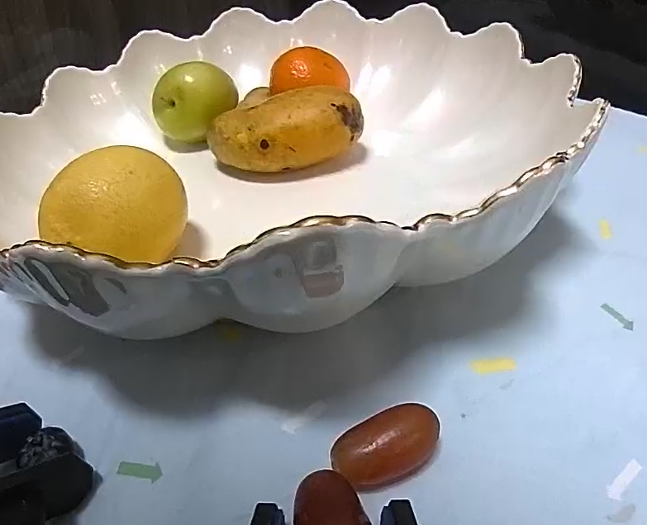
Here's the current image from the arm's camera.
Q1. which one closer to camera, point (441,404) or point (407,437)?
A1. point (407,437)

Q2. Identify whichever of point (71,486) and point (314,50) lies farther from the camera.
A2. point (314,50)

Q3. how far away is point (355,489) from the camera in this shot
Report lengths in cm. Number only.
A3. 12

